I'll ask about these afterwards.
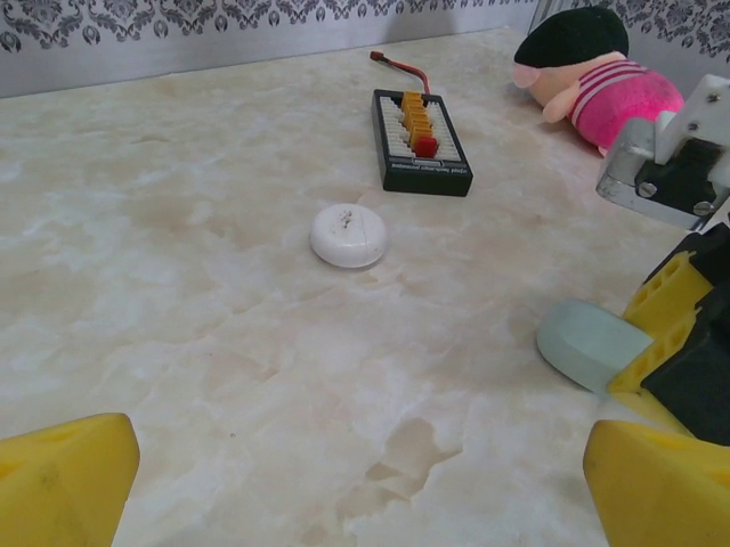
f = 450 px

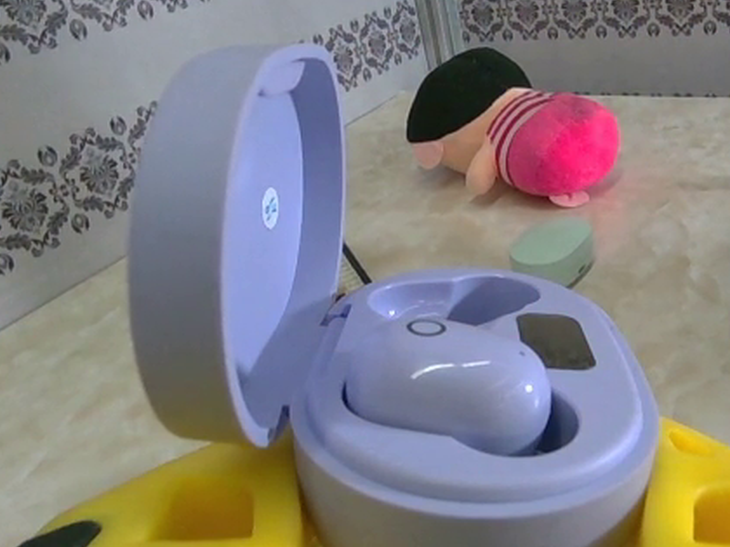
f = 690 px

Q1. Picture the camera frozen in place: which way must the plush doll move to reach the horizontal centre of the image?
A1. left

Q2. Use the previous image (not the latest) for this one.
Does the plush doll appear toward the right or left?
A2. right

